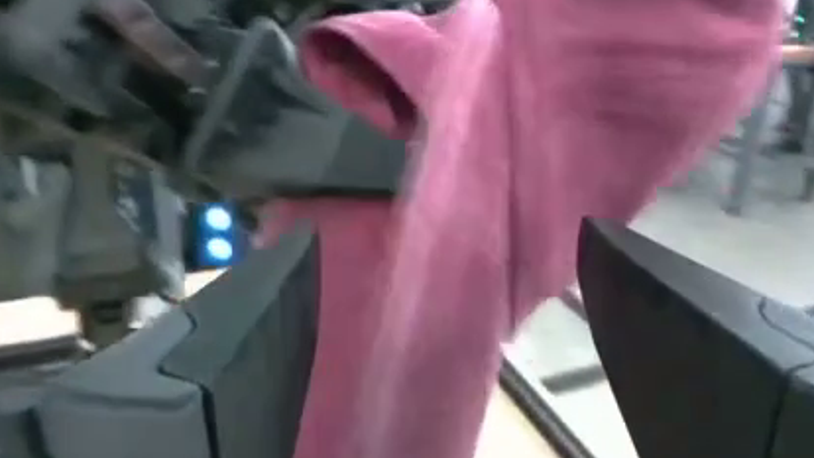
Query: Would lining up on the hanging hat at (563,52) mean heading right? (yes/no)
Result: yes
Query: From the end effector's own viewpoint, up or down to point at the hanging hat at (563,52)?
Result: up
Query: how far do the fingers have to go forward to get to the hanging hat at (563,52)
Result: 6.2cm
